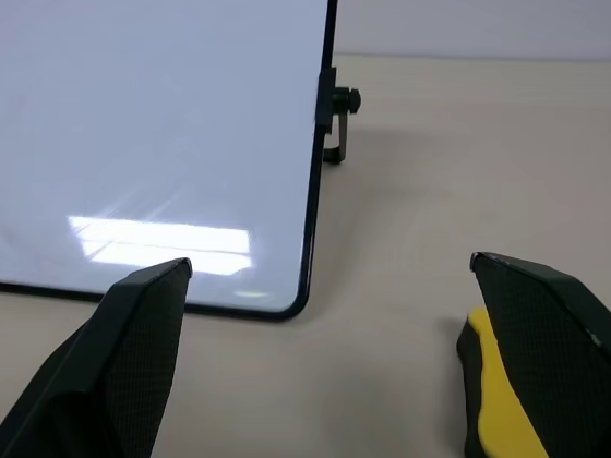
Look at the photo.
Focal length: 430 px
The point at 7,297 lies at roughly 220 mm from the camera.
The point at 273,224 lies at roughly 210 mm from the camera.
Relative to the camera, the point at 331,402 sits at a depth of 183 mm.
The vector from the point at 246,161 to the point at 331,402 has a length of 120 mm.
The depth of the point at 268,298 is 203 mm.
